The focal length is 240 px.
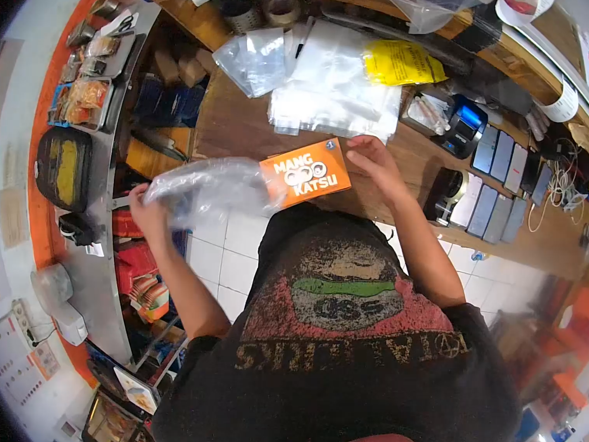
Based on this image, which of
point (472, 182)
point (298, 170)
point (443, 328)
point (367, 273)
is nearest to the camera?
point (443, 328)

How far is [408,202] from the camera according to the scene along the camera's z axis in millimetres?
374

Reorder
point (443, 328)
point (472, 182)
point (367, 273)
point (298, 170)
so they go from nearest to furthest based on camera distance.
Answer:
1. point (443, 328)
2. point (367, 273)
3. point (298, 170)
4. point (472, 182)

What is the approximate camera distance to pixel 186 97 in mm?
1161

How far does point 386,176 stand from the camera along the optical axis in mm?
381

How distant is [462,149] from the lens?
1.653 ft

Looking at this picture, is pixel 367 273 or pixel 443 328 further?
pixel 367 273

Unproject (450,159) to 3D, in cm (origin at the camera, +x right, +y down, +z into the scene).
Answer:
(42.9, -17.3, 54.7)

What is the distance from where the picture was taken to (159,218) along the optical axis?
1.348 feet

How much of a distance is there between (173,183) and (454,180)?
65.0 cm

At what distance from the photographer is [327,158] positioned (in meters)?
0.487

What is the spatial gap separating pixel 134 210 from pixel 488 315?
266.0cm

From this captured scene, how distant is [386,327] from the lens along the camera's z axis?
211 mm

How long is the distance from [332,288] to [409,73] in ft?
1.768

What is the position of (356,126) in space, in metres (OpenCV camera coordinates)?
(0.157, -0.245, 0.570)

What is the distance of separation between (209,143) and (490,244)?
94.4 cm

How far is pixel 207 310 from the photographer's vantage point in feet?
1.335

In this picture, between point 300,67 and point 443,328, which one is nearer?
point 443,328

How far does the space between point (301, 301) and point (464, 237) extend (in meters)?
0.620

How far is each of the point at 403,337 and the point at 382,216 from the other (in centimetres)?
47.2

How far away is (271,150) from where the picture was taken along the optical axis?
62.7 cm

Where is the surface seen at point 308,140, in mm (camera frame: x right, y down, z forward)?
(35, -211, 604)
